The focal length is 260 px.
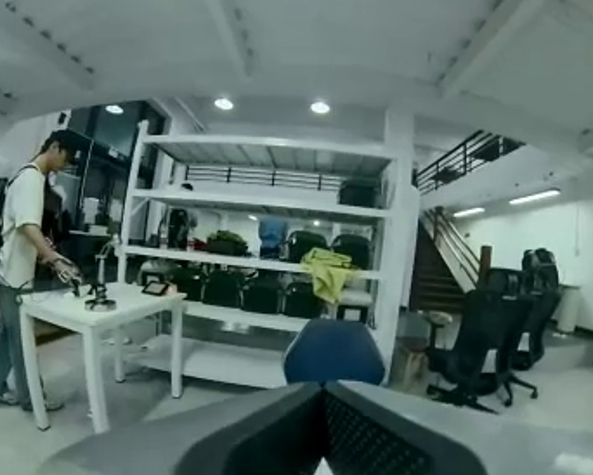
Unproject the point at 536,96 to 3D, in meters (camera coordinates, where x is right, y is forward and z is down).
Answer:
(2.251, 1.773, -1.398)

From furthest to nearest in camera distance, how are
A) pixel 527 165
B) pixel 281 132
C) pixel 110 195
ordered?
pixel 281 132 > pixel 110 195 > pixel 527 165

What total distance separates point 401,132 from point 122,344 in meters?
2.833

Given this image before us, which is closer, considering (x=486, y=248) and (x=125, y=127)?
(x=486, y=248)

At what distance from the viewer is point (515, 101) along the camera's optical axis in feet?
6.442

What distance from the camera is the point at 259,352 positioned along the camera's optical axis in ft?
7.130

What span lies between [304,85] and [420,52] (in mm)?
1053

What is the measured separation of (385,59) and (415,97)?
453 millimetres

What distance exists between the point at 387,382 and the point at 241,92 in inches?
117.09

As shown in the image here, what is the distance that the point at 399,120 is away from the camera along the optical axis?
218.8 cm

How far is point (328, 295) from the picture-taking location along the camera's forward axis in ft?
5.288

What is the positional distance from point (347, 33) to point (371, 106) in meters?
0.712

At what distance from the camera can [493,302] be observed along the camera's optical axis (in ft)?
4.098

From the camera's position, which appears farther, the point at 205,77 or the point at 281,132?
the point at 281,132

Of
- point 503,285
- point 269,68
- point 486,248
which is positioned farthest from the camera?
point 486,248

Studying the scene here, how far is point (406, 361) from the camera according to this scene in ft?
6.218

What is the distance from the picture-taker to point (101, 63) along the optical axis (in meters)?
2.183

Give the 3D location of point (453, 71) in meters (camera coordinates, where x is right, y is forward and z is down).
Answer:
(1.300, 1.813, -1.430)

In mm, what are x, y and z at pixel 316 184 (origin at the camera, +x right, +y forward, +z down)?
(574, 7567, -1548)

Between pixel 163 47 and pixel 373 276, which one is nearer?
pixel 373 276

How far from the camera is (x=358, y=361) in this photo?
1.027m

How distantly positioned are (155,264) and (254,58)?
6.655 ft

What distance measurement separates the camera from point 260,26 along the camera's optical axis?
179.2 centimetres
